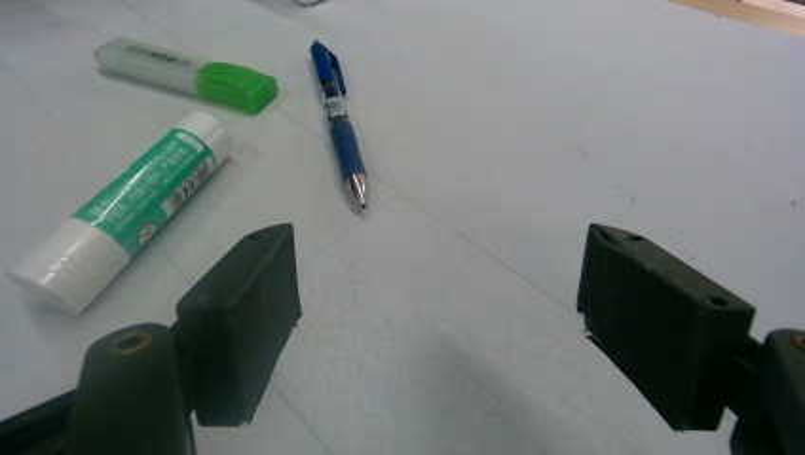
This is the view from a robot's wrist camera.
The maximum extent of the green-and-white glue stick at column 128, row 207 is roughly 96 millimeters.
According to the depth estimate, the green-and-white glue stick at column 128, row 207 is 156 millimeters from the camera.
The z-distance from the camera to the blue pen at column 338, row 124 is 207 millimeters.
